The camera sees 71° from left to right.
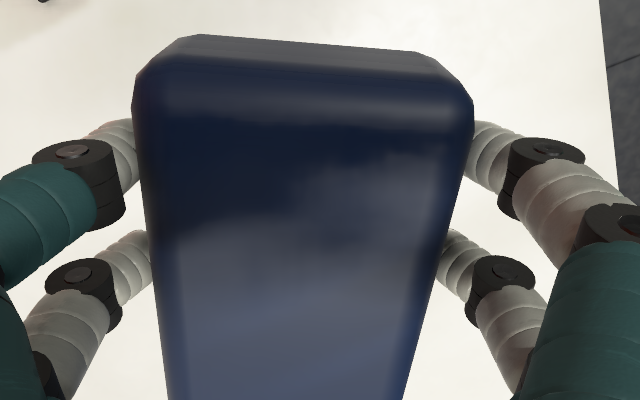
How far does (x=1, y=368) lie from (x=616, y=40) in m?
1.587

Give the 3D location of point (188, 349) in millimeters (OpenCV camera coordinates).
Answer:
(-40, 45, 136)

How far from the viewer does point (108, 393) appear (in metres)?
0.766

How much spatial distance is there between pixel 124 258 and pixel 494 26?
1.593 feet

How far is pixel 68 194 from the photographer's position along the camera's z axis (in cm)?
9.0

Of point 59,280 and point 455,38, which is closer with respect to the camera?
point 59,280

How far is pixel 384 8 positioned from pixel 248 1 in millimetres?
144

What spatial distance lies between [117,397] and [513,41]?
0.808 metres

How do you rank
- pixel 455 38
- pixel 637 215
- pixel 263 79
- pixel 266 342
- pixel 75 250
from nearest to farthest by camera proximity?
1. pixel 637 215
2. pixel 263 79
3. pixel 266 342
4. pixel 455 38
5. pixel 75 250

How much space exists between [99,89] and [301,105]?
49.3 centimetres

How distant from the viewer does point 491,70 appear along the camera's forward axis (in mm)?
516

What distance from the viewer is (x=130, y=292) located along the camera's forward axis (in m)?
0.129

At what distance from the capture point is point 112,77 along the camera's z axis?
0.507 meters

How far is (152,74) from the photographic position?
100 mm

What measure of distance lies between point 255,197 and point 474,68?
1.547ft

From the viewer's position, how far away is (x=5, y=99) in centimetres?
51.6

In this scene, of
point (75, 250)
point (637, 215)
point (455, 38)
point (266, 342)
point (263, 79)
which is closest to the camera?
point (637, 215)

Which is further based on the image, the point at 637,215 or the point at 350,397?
the point at 350,397

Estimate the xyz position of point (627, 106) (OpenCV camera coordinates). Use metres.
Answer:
(0.942, -0.286, 1.381)

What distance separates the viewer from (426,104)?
102 millimetres

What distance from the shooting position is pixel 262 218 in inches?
4.46

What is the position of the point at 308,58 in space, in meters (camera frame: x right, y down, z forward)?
(-0.003, -0.034, 0.110)
